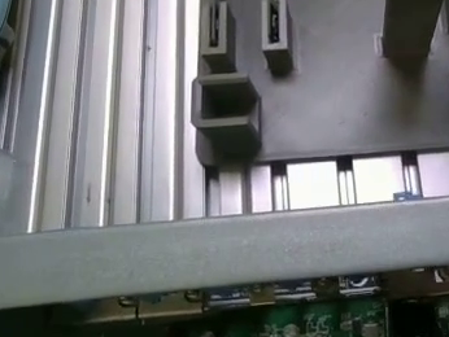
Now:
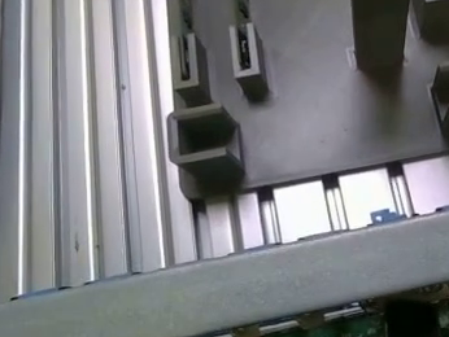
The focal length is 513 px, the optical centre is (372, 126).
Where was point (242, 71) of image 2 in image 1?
[270, 44]
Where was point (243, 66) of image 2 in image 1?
[271, 40]
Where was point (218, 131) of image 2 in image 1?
[241, 100]
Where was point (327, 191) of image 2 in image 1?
[340, 172]
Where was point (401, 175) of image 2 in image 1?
[414, 165]
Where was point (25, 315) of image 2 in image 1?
[57, 247]
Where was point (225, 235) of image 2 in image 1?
[235, 204]
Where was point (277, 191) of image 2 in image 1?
[290, 167]
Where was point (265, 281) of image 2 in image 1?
[295, 241]
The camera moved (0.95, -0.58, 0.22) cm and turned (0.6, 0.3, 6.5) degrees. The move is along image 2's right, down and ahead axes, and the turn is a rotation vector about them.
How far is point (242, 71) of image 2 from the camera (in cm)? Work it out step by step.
In image 1: (270, 44)
Lens distortion: small
Corrected for the turn = (270, 44) rotated by (-0.6, -0.3, -6.5) degrees = (259, 62)
Shift in x = 259 − 242 = 17 px
Pixels from centre = 259 − 372 = -113 px
Depth = (focal length × move right − pixels from centre × move ahead) / shift = (513 × 0.95 − (-113) × 0.22) / 17 = (487.35 − (-24.86)) / 17 = 512.21 / 17 = 30.1 cm
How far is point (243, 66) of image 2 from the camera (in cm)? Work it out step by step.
In image 1: (271, 40)
Lens distortion: small
Corrected for the turn = (271, 40) rotated by (-0.6, -0.3, -6.5) degrees = (260, 58)
Shift in x = 260 − 243 = 17 px
Pixels from centre = 260 − 372 = -112 px
Depth = (focal length × move right − pixels from centre × move ahead) / shift = (513 × 0.95 − (-112) × 0.22) / 17 = (487.35 − (-24.64)) / 17 = 511.99 / 17 = 30.1 cm
